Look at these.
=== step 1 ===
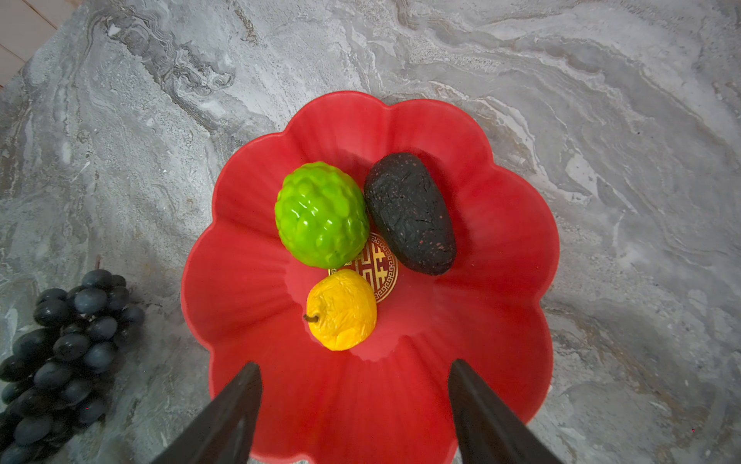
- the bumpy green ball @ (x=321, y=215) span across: 6.2 cm
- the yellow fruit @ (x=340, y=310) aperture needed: 4.8 cm
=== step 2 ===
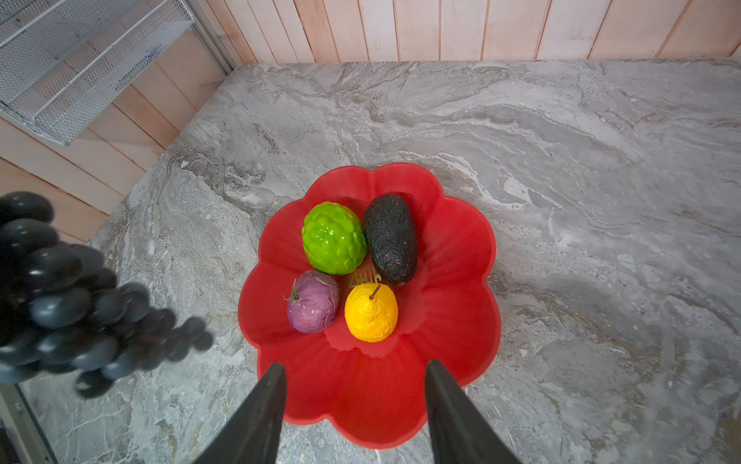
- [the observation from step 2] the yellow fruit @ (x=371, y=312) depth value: 22.2 cm
